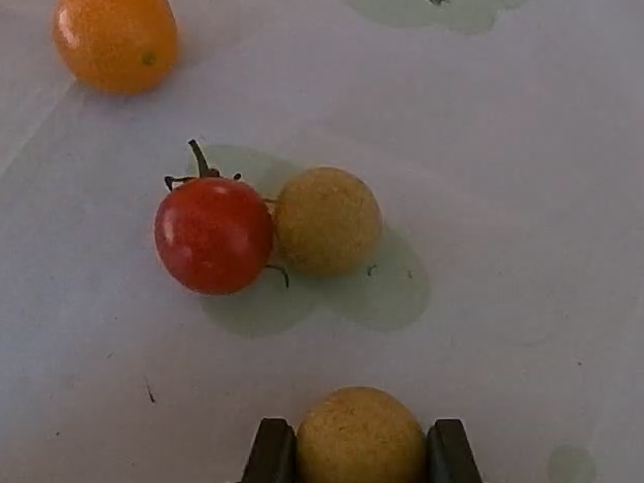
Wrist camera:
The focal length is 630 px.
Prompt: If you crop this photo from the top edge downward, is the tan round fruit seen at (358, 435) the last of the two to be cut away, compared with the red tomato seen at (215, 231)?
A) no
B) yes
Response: B

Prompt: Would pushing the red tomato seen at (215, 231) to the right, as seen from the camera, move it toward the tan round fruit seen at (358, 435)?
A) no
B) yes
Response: B

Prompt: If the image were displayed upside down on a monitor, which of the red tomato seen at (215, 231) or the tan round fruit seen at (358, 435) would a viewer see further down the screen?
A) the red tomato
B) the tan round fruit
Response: A

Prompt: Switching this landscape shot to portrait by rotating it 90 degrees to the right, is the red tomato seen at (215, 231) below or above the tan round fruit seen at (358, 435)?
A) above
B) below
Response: A

